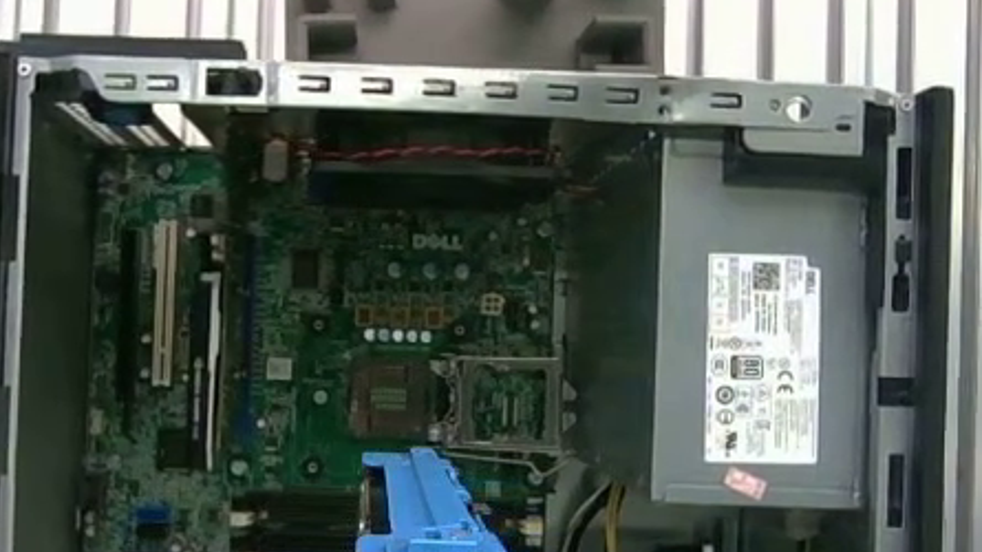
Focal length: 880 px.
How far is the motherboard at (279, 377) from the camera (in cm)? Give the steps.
True size ≈ 24.5 cm
Opposite edges: (92, 370), (562, 389)
Size in the image = √((562 − 92)² + (389 − 370)²) = 470 px
Distance = focal length × true size / size in the image = 880 × 24.5 / 470 = 45.9 cm
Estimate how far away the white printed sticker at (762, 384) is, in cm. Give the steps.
True size ≈ 7.6 cm
Opposite edges: (760, 461), (766, 256)
Size in the image = √((766 − 760)² + (461 − 256)²) = 205 px
Distance = focal length × true size / size in the image = 880 × 7.6 / 205 = 32.6 cm
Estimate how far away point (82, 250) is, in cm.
44.7
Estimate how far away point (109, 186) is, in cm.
46.1
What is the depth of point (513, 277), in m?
0.465
